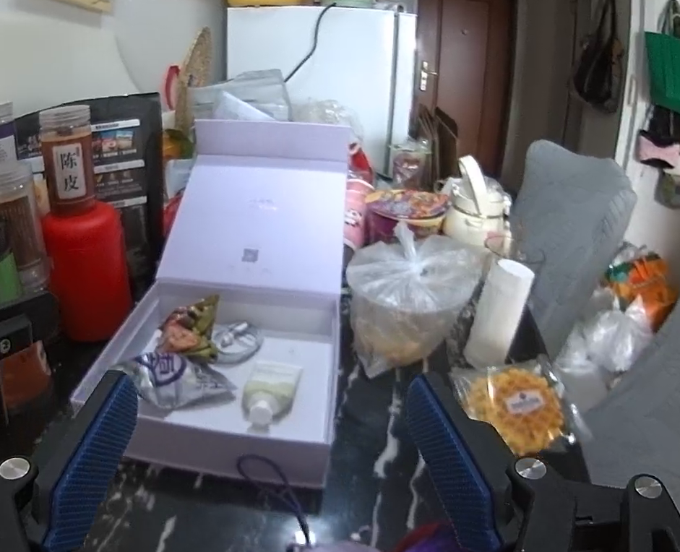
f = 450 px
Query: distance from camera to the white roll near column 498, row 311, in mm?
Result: Around 471mm
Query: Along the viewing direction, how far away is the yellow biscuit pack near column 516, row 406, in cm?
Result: Around 37.8cm
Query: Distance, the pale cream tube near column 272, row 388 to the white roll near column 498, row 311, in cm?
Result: Around 25.5cm
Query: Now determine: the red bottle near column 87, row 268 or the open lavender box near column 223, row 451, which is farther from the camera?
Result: The red bottle
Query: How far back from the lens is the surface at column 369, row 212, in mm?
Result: Around 682mm
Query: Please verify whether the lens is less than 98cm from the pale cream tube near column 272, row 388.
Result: Yes
